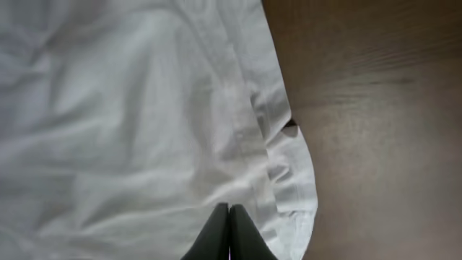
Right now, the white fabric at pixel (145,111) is 136 millimeters from the gripper tips.
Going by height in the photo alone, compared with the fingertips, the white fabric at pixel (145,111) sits higher.
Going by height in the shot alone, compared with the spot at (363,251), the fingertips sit higher.
